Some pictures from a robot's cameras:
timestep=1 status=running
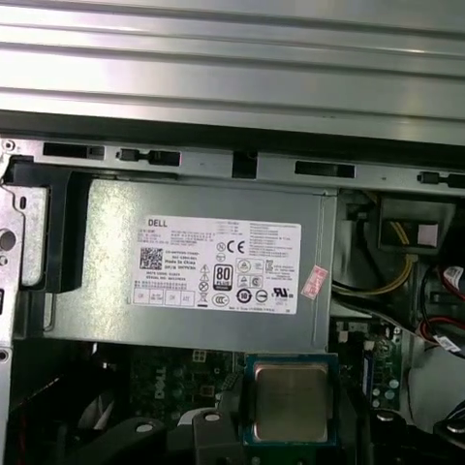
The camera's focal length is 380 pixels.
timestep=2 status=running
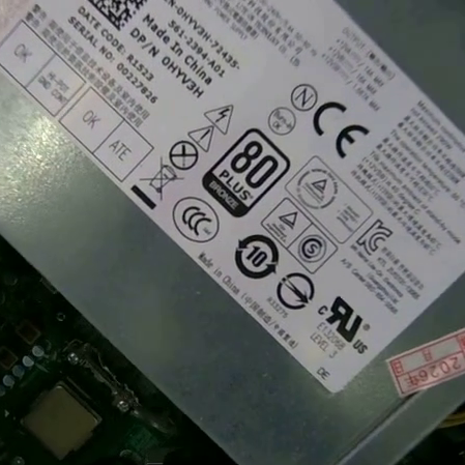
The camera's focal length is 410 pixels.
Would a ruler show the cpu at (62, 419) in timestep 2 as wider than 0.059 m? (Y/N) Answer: N
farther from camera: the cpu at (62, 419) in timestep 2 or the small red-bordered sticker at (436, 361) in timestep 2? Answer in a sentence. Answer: I'd go with the cpu.
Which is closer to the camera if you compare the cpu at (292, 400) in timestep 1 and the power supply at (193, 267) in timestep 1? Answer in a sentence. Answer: It's the cpu.
